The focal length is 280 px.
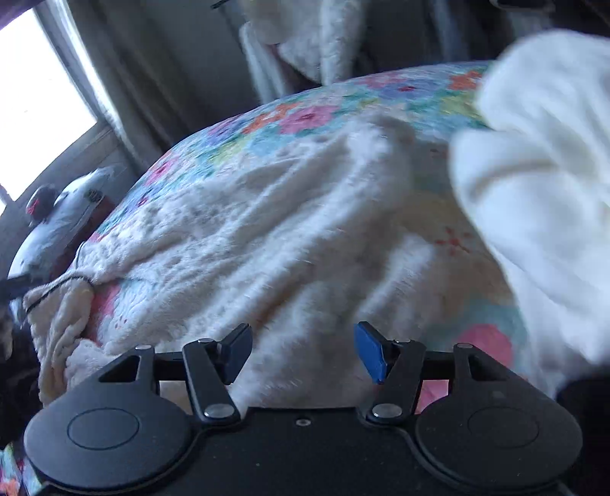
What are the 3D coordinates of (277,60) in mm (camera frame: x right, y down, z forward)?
(-99, -844, 943)

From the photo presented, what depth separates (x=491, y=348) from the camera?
18.1cm

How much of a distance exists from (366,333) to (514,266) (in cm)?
11.3

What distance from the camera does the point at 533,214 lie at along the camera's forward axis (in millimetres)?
114

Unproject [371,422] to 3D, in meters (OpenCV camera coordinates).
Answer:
(0.015, 0.034, 0.054)

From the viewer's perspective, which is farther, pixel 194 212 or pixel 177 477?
pixel 194 212

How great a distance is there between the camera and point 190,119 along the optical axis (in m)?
1.329

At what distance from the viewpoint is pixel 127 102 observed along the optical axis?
1002 millimetres

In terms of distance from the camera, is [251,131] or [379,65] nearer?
[251,131]

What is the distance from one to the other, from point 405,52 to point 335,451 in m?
1.291

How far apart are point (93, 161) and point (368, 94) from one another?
1.308 metres

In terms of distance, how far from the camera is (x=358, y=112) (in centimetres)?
54.1

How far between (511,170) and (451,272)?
0.125 metres

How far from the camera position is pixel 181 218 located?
1.391 ft

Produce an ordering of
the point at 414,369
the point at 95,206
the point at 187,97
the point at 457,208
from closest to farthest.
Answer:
the point at 414,369, the point at 457,208, the point at 95,206, the point at 187,97

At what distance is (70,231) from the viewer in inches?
28.68

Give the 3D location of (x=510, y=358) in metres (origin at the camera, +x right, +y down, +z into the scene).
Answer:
(0.162, 0.071, 0.169)

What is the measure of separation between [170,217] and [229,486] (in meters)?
0.467

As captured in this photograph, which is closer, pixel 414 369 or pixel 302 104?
pixel 414 369

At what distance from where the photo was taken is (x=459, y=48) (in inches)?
26.02

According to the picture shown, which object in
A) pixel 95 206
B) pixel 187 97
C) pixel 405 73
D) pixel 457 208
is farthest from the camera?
pixel 187 97

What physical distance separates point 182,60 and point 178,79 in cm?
13.7

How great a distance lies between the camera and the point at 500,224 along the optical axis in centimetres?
14.1
